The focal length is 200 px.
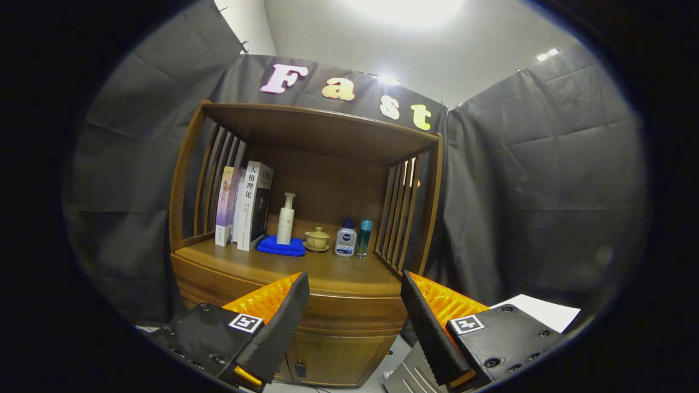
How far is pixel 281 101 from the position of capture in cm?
101.8

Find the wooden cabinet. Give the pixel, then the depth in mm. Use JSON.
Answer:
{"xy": [308, 261], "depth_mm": 486}

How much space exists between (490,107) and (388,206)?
1145 mm

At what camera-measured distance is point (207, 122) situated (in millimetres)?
766

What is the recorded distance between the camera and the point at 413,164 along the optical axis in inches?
19.98

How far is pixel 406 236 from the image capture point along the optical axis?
45.1 centimetres

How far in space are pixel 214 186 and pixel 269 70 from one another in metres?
1.07

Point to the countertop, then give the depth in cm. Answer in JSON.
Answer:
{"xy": [332, 273], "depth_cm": 42.8}

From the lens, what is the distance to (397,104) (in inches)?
50.74

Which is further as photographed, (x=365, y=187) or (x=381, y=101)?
(x=381, y=101)

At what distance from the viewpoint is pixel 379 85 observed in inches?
49.28

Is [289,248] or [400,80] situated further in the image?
[400,80]

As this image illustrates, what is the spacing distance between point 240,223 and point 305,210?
0.26m

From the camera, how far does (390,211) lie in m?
0.61

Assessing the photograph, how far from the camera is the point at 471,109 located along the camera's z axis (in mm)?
1155

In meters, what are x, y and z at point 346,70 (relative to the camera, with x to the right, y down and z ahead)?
(-0.040, -1.068, 1.175)

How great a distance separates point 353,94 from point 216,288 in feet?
4.53

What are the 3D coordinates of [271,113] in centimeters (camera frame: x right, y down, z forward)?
(-16.3, -19.6, 35.4)

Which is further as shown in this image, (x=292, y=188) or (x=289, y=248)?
(x=292, y=188)
